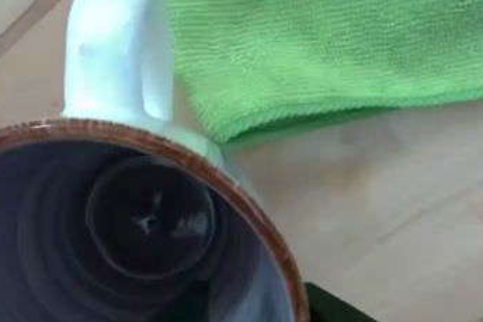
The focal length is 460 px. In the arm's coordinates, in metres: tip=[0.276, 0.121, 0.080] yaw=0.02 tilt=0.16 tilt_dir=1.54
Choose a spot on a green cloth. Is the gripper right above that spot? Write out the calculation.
Green cloth: at (318, 42)
Going straight down, the gripper lands at: (236, 230)
Offset right in the image ≈ 0.027 m
Offset up in the image ≈ 0.070 m
Image right, in the arm's axes = (cos(yaw), sin(yaw)) = (cos(0.02), sin(0.02)) = (1.000, 0.020)
Image up, in the arm's axes = (-sin(yaw), cos(yaw)) = (-0.020, 1.000)
Move = offset right * image right + offset up * image up = 0.027 * (1.000, 0.020) + 0.070 * (-0.020, 1.000) = (0.026, 0.071) m
Goal = tip + move = (0.276, 0.121) + (0.026, 0.071) = (0.302, 0.192) m
Length of the move = sqrt(0.026^2 + 0.071^2) = 0.076 m
Lined up (within 0.02 m)? 0.076 >= 0.02, so no
